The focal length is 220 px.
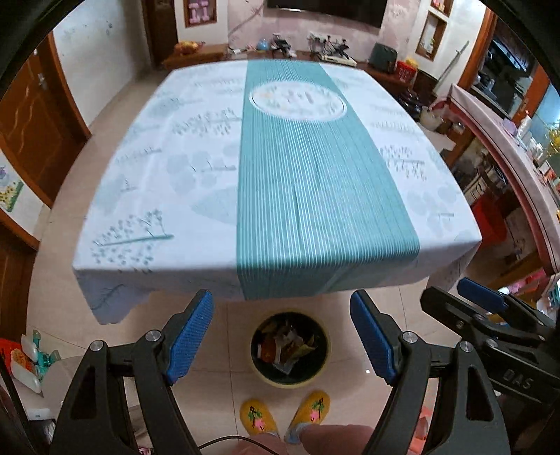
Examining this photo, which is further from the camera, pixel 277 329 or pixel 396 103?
pixel 277 329

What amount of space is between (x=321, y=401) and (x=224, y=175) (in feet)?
2.562

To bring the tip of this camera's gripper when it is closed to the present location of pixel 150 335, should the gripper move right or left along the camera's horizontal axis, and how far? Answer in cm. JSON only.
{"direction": "left", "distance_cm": 5.3}

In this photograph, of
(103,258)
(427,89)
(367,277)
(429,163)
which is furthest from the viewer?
(427,89)

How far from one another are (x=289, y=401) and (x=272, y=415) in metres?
0.086

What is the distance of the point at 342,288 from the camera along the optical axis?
28.9 cm

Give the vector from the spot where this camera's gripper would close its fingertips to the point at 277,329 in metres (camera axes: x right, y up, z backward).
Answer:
(-0.004, -0.260, -0.509)

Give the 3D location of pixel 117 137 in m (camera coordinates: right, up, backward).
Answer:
(-1.297, 0.801, -1.233)

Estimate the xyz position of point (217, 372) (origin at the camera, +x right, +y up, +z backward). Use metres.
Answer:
(-0.225, -0.499, -0.655)

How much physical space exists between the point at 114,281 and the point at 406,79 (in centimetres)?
230.4

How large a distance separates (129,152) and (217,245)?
24.3cm

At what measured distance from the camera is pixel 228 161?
0.264 metres

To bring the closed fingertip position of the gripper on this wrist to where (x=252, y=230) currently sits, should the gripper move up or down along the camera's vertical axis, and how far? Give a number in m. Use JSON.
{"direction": "up", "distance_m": 0.041}

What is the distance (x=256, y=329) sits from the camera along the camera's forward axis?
1.748 feet

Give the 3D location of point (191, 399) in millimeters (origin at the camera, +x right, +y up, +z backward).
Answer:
(-327, -614, -586)

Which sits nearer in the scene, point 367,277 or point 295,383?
point 367,277

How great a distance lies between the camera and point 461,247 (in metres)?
0.243

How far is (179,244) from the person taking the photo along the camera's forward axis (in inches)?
8.08

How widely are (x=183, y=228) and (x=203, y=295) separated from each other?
132 mm

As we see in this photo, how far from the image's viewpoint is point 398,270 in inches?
10.41

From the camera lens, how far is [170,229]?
0.697 feet

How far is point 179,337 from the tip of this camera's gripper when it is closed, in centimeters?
6.9

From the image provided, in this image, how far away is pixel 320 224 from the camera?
0.748 feet

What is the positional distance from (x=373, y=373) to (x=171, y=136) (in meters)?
0.979

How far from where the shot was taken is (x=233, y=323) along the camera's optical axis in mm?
750

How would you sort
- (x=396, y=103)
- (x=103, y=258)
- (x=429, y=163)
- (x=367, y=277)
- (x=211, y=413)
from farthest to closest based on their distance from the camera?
(x=211, y=413)
(x=396, y=103)
(x=429, y=163)
(x=367, y=277)
(x=103, y=258)

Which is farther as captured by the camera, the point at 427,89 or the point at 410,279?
the point at 427,89
